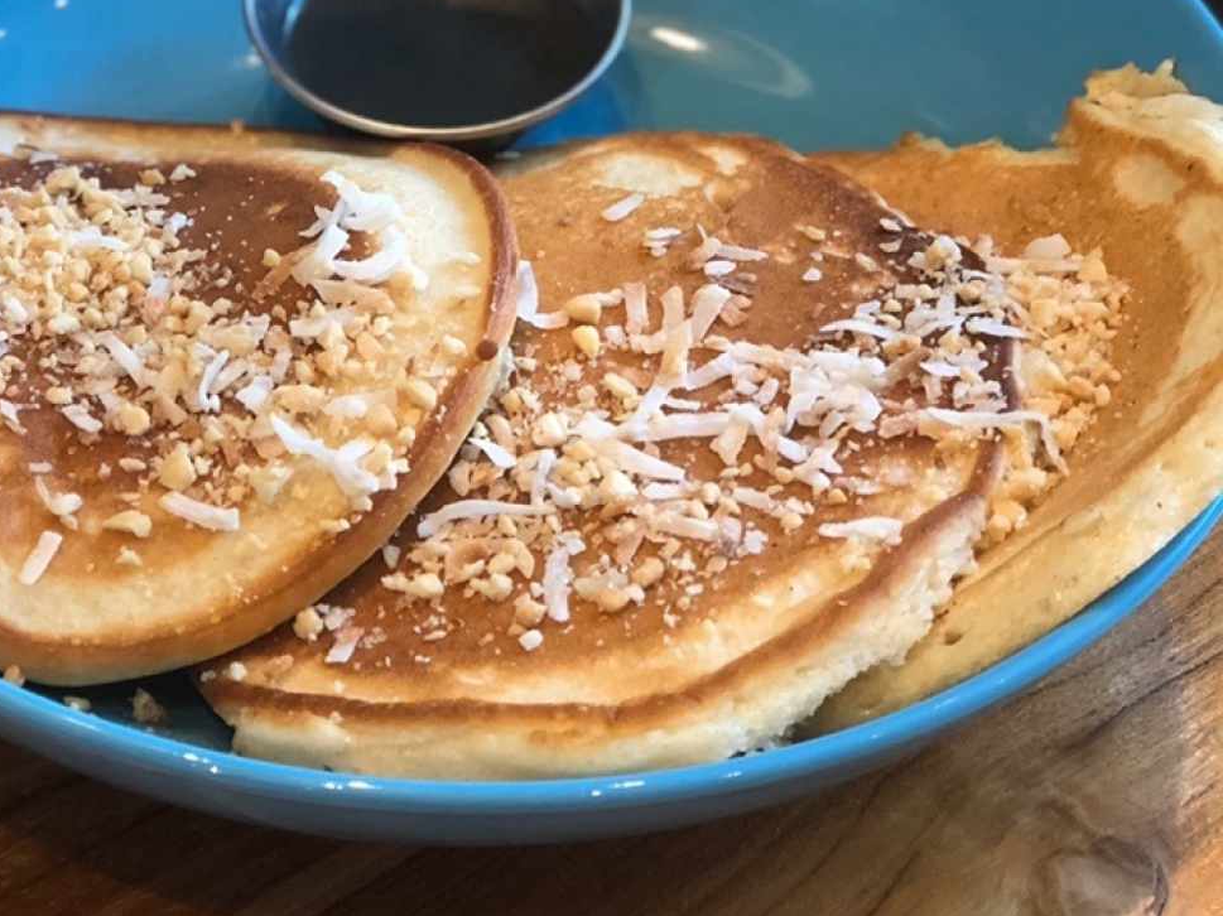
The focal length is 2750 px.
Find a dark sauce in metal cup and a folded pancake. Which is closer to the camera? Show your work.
Dark sauce in metal cup: at (436, 3), depth ≈ 46.0 cm
Folded pancake: at (670, 483), depth ≈ 35.6 cm
Compare the depths: 35.6 < 46.0
Closer: folded pancake
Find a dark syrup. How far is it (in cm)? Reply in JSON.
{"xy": [438, 37], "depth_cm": 45.4}
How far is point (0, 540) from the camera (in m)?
0.350
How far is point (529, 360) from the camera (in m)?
0.373
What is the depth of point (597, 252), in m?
0.393
